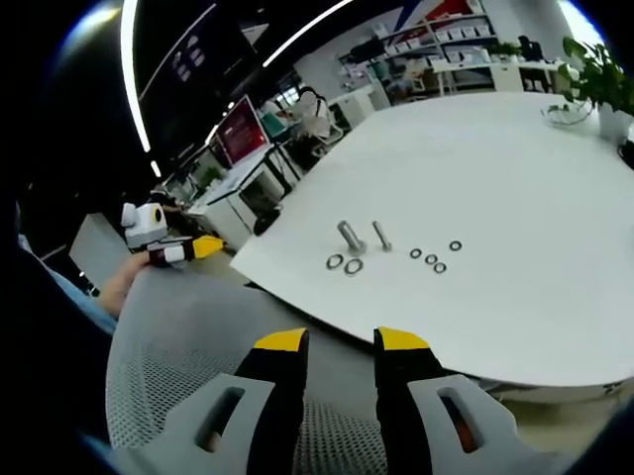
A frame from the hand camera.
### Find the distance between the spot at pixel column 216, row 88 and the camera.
Roughly 304.5 cm.

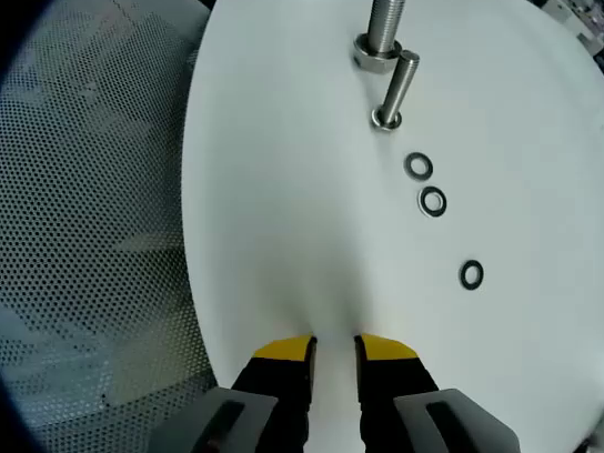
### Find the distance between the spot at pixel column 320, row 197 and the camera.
Roughly 13.5 cm.

